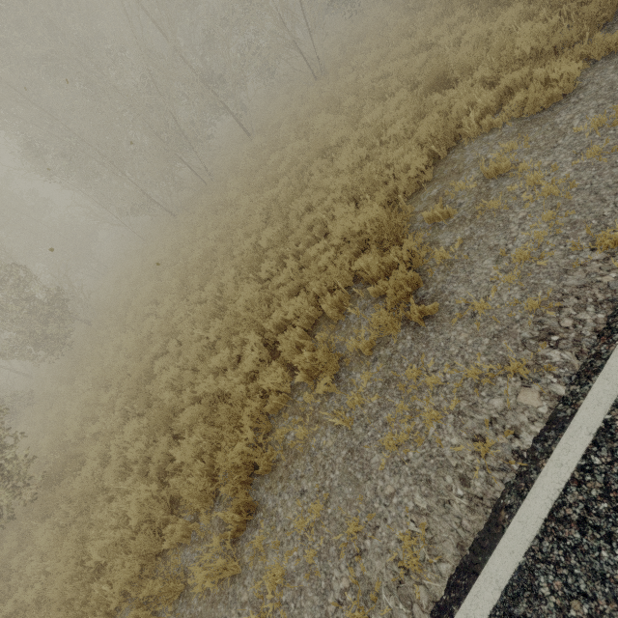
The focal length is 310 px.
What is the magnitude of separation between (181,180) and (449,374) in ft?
59.9

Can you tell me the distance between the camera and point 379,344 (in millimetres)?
4578

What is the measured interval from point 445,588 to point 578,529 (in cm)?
118

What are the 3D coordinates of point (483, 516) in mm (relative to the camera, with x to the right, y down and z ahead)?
(1553, 1846, 2754)

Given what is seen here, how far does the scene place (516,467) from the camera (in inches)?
110

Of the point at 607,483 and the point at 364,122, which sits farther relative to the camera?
the point at 364,122

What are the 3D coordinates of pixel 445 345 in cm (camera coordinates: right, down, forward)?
(174, 46, 393)

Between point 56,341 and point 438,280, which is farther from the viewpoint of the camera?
point 56,341

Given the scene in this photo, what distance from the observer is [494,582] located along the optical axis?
7.90ft

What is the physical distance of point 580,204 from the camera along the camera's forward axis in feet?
12.7

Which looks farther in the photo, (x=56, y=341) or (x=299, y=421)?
(x=56, y=341)

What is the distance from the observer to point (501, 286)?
12.8ft

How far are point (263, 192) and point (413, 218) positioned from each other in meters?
7.37

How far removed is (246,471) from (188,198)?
1980cm

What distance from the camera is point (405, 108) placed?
7723mm

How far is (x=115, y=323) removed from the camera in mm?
14117

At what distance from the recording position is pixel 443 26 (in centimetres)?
907

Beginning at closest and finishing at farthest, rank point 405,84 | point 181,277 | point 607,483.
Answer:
point 607,483 < point 405,84 < point 181,277

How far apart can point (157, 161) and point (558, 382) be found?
60.7 ft

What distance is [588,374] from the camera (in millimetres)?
2807

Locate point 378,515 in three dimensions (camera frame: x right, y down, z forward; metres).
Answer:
(0.74, 2.22, 3.32)

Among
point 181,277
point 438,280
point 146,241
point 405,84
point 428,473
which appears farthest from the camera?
point 146,241

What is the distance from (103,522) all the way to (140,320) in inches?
303
